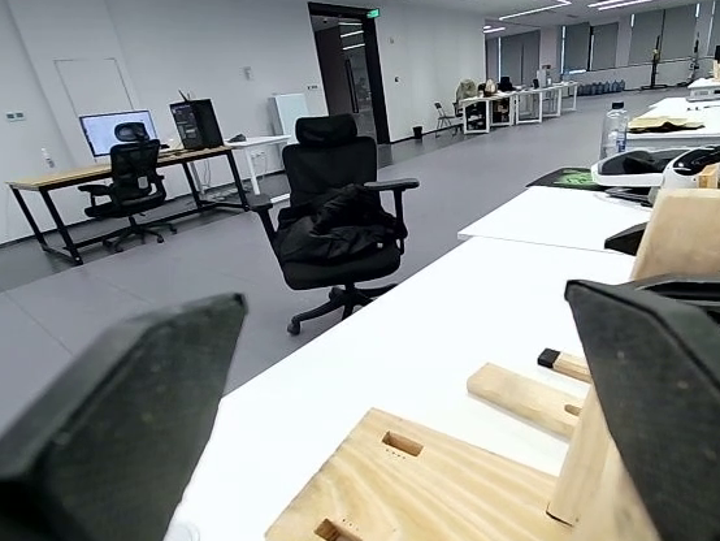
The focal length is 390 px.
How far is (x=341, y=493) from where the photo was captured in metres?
0.276

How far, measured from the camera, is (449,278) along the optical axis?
646mm

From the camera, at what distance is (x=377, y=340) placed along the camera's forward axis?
1.651ft

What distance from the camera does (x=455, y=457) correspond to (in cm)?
29.4

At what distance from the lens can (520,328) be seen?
495 mm

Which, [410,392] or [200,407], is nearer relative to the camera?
[200,407]

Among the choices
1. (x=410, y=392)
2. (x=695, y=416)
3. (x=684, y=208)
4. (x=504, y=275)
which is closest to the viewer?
(x=695, y=416)

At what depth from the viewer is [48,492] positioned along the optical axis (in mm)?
48

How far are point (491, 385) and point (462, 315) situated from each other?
0.520 ft

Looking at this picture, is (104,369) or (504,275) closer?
(104,369)

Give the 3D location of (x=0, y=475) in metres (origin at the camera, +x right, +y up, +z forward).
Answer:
(-0.040, -0.023, 0.045)

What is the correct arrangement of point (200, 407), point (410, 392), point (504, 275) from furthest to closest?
point (504, 275), point (410, 392), point (200, 407)

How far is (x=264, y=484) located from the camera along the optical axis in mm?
324

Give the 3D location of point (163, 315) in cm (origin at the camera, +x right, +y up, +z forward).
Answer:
(-3.5, -0.8, 7.2)

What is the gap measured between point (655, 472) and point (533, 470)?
0.850ft

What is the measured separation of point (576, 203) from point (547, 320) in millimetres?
510

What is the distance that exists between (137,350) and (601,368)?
0.283 feet

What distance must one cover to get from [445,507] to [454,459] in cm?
4.1

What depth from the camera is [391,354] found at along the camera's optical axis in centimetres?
47.4

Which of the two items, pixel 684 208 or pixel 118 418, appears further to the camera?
pixel 684 208

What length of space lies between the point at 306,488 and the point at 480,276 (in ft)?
1.486

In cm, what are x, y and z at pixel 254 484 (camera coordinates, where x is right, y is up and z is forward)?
(-8.8, -17.8, 32.6)

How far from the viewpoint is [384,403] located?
40.0cm
